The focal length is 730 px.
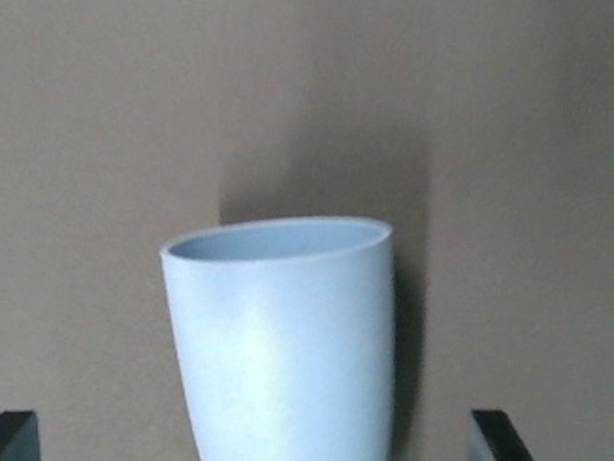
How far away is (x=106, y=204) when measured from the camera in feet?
0.948

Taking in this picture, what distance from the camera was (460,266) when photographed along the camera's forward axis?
28.1 centimetres

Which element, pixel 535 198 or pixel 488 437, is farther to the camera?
pixel 535 198

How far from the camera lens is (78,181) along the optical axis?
0.949 ft

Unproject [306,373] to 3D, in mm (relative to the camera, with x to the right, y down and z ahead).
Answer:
(0, 43, 222)

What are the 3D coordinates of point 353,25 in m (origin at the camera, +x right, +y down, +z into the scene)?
(0.018, -0.080, 0.278)

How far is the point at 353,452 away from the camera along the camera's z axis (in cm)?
24.0

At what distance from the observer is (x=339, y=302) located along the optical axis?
221 mm

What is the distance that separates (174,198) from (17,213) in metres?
0.065

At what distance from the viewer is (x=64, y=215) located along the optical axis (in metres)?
0.290

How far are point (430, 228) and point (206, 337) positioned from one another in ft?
0.333

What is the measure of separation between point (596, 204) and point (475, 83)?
64mm

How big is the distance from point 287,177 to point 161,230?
2.14 inches

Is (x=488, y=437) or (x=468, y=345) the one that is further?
(x=468, y=345)

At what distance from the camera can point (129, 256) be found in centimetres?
29.0

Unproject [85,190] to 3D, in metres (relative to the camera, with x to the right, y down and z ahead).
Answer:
(-0.089, -0.016, 0.289)

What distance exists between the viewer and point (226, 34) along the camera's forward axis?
28.2cm

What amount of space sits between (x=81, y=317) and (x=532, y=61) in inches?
7.97

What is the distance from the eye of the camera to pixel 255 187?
28.4cm

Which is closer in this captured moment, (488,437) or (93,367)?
(488,437)

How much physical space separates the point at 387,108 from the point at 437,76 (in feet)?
0.075
